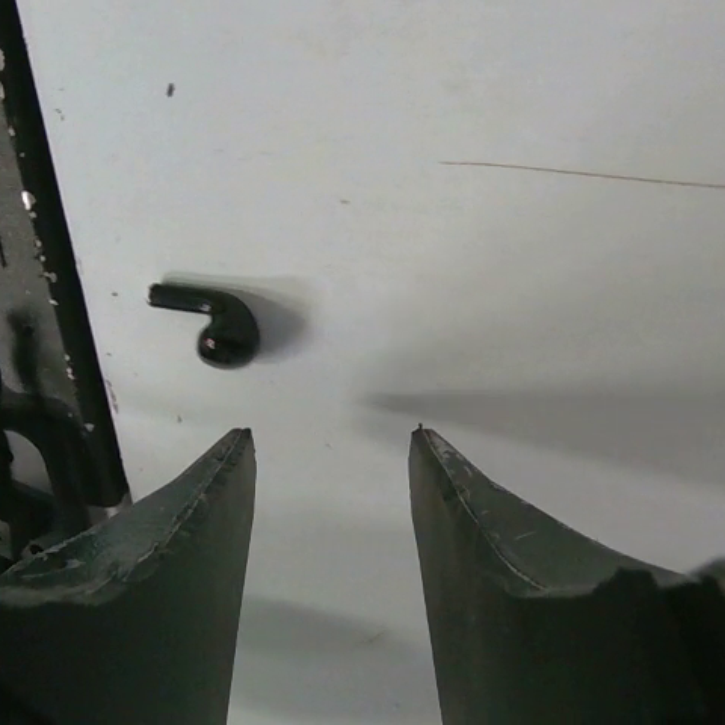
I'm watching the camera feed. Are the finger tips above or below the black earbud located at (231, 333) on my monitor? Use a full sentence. The finger tips appear below the black earbud located at (231, 333) in the photo.
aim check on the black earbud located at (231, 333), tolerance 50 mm yep
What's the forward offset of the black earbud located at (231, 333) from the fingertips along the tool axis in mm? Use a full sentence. In the pointing direction, the distance still to close between the jaws and the black earbud located at (231, 333) is 22 mm.
